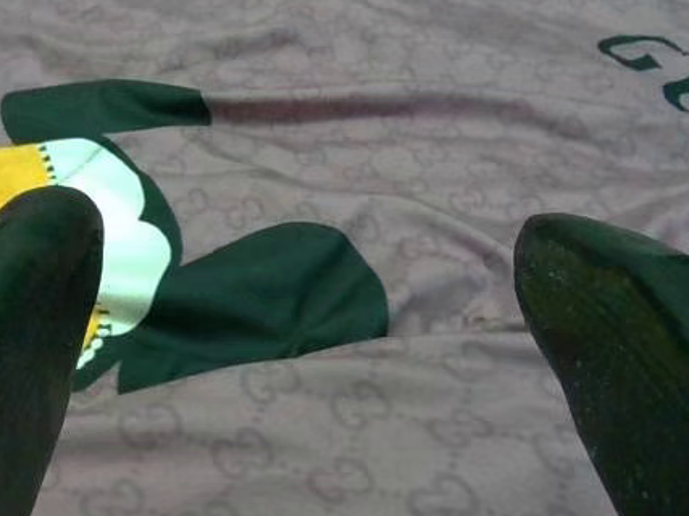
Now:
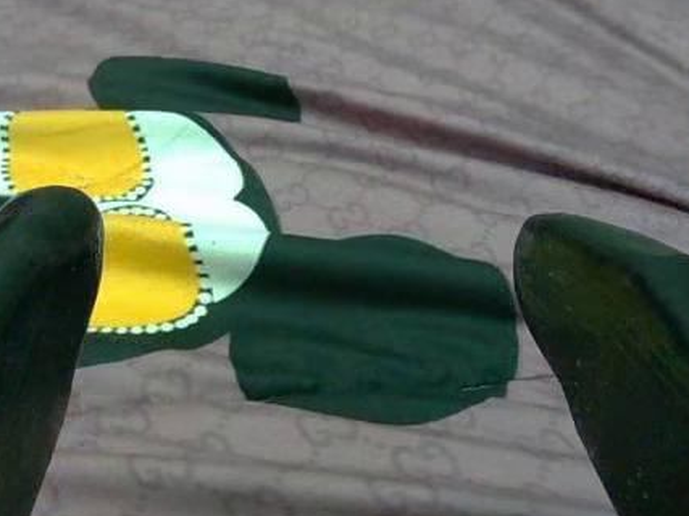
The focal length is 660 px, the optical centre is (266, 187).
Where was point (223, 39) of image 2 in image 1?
[142, 59]
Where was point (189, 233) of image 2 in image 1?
hidden
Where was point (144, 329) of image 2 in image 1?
hidden
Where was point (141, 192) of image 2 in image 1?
hidden
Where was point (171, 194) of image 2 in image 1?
hidden
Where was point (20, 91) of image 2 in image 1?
out of view
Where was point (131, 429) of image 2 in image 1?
hidden
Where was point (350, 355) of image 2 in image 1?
hidden
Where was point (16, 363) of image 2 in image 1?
on the gripper
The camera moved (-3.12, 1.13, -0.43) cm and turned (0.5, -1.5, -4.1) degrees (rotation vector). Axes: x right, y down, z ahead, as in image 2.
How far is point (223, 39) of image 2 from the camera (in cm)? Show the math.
In image 1: (142, 59)
Lens distortion: small
Corrected for the turn = (142, 59) rotated by (-0.5, 1.5, 4.1) degrees = (169, 58)
Disparity in x = 169 - 223 = -54 px
Pixels from centre = 169 - 266 = -97 px
Depth = (focal length * move right - pixels from centre * move ahead) / disparity = (660 * (-3.12) - (-97) * (-0.43)) / (-54) = (-2059.2 - 41.71) / (-54) = -2100.91 / (-54) = 38.9 cm
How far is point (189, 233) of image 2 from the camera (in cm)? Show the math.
In image 1: hidden, so can't triangulate
Depth by eye ~ 25.9 cm
